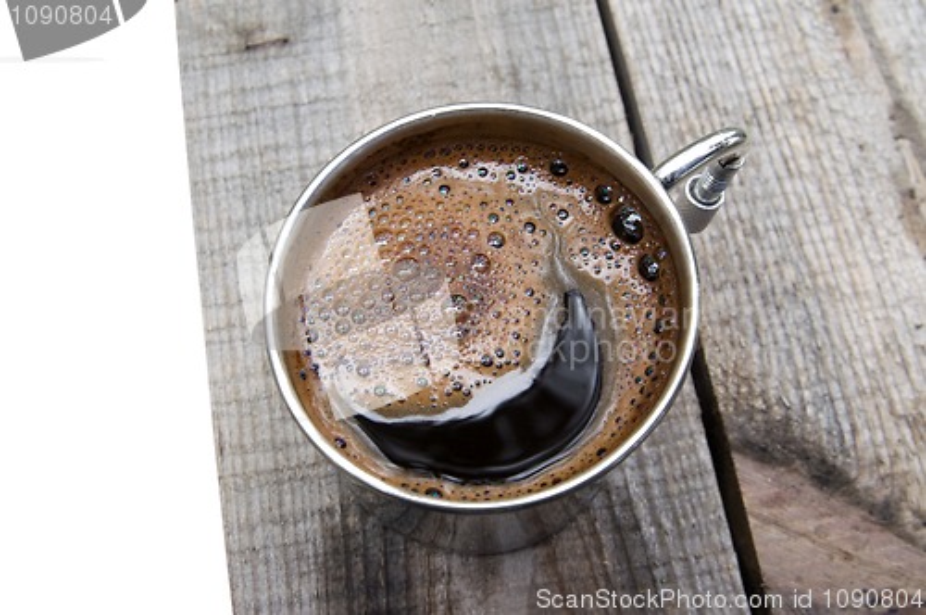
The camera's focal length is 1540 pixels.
1. What's the camera depth reading for the metal mug?
1. 1204 millimetres
2. 591 millimetres
3. 291 millimetres
3
2. camera to the mug handle distance pls
1. 145 millimetres
2. 627 millimetres
3. 302 millimetres
3
3. Judging from the image, how far is the metal mug seen at column 632, row 175 from the mug rim seen at column 582, row 136? Roughly is fine.
12 millimetres.
